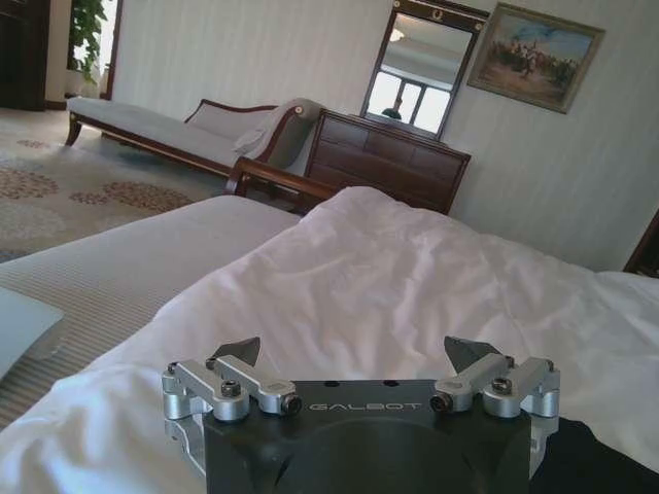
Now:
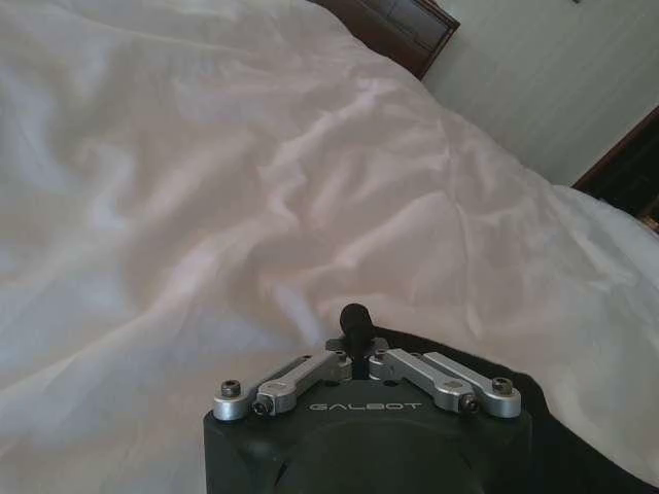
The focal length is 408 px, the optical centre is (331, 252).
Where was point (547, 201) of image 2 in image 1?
[594, 292]
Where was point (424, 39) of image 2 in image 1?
[443, 173]
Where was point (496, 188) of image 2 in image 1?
[543, 296]
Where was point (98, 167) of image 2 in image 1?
[333, 351]
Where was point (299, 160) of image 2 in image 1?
[408, 318]
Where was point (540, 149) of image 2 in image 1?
[582, 235]
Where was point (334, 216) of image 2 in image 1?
[441, 349]
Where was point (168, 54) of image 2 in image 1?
[323, 276]
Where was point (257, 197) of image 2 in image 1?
[399, 348]
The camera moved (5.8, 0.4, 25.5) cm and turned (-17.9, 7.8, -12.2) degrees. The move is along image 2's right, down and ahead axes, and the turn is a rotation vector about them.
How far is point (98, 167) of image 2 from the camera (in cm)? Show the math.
Match in image 1: (333, 351)
Lens distortion: small
Without the rotation = (333, 351) rotated by (17.9, -7.8, 12.2) degrees = (271, 215)
Shift in x = 271 - 98 = 173 px
Pixels from centre = 271 - 331 = -60 px
Depth = (focal length * move right - pixels from centre * move ahead) / shift = (408 * 5.8 - (-60) * 25.5) / 173 = (2366.4 - (-1530)) / 173 = 3896.4 / 173 = 22.5 cm
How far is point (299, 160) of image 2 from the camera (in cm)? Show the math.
Match in image 1: (408, 318)
Lens distortion: small
Without the rotation = (408, 318) rotated by (17.9, -7.8, 12.2) degrees = (349, 199)
Shift in x = 349 - 299 = 50 px
Pixels from centre = 349 - 331 = 18 px
Depth = (focal length * move right - pixels from centre * move ahead) / shift = (408 * 5.8 - 18 * 25.5) / 50 = (2366.4 - 459) / 50 = 1907.4 / 50 = 38.1 cm
